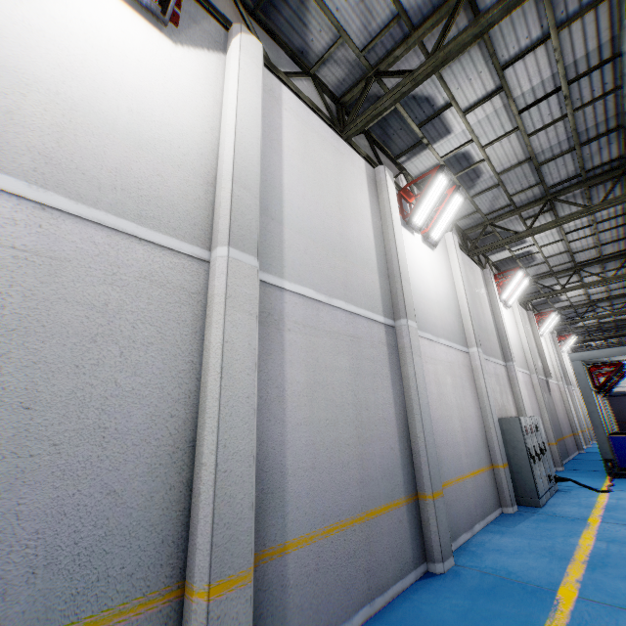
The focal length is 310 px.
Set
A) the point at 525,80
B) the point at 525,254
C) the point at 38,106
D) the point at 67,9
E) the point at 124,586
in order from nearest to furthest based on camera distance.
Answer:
the point at 124,586 < the point at 38,106 < the point at 67,9 < the point at 525,80 < the point at 525,254

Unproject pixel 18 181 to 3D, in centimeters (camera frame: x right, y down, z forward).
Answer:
(-230, -102, 244)

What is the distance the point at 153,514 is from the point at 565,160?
12.5 m

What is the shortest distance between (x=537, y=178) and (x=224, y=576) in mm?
12328

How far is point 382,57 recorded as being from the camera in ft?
20.8

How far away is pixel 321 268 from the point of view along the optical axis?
196 inches

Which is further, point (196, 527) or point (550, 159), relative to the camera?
point (550, 159)

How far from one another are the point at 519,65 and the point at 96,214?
8.52 meters

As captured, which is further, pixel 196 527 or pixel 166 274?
pixel 166 274

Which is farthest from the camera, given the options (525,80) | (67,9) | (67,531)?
(525,80)

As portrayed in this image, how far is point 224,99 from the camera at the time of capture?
4316 millimetres

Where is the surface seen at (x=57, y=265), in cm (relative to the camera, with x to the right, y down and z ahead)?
(-202, -38, 248)

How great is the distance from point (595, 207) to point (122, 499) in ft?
43.3

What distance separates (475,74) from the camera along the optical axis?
22.1 feet

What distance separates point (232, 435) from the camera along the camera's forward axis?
2910 millimetres

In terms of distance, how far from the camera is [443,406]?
689cm

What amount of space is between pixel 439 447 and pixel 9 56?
25.9 ft

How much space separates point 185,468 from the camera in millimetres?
2764

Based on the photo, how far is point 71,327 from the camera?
244 cm

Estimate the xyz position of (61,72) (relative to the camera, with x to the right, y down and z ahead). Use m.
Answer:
(-2.32, -2.21, 2.88)

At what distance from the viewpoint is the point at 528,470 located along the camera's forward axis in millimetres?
8305

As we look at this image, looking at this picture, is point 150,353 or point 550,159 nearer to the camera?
point 150,353

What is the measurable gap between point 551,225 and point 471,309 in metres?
4.09
